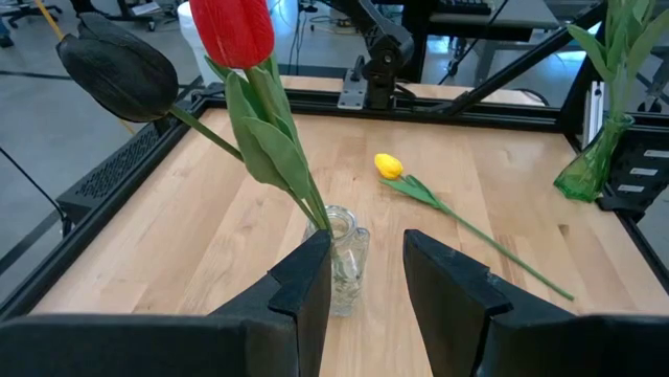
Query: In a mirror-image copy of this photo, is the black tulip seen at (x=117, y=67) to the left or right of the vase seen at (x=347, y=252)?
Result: right
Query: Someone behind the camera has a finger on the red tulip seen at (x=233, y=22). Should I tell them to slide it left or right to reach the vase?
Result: right
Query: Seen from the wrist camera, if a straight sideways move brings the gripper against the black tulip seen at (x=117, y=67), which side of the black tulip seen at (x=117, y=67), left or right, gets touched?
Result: right
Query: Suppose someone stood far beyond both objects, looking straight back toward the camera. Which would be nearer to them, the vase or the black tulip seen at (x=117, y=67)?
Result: the vase
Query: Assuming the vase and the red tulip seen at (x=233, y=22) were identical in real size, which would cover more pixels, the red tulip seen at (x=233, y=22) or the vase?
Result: the red tulip
